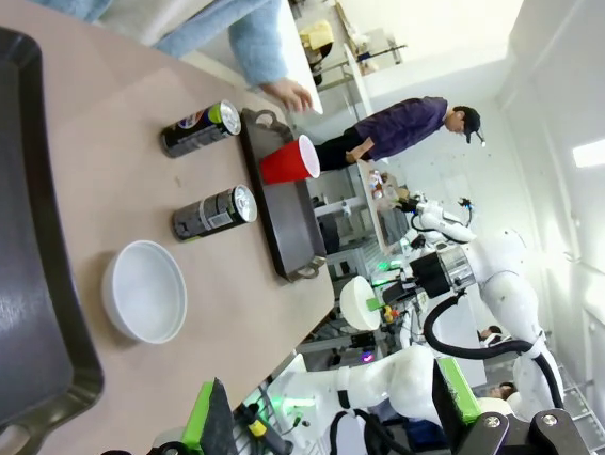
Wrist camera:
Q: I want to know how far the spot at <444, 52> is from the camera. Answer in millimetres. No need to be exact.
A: 4135
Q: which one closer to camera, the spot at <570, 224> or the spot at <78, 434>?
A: spot at <78, 434>
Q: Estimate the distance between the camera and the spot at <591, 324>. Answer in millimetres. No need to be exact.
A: 3584
